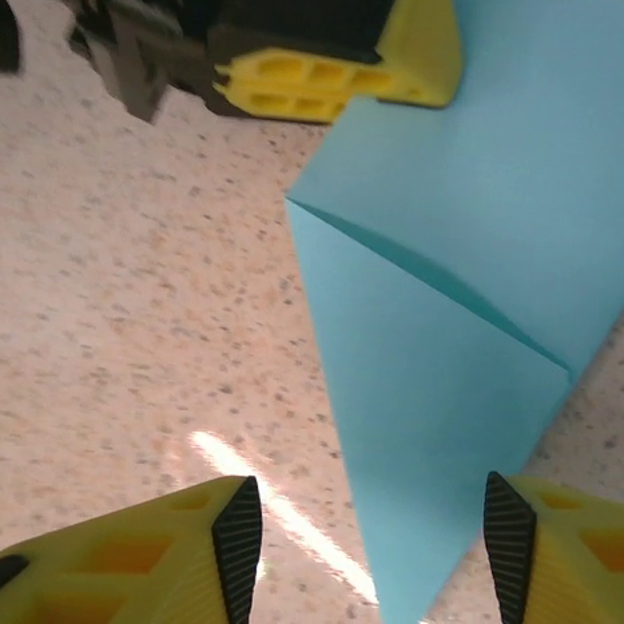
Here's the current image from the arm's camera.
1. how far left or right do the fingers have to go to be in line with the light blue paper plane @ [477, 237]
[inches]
right by 1.2
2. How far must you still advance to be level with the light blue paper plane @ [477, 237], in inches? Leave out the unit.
3.1
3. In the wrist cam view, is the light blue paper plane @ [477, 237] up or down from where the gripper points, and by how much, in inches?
up by 0.9
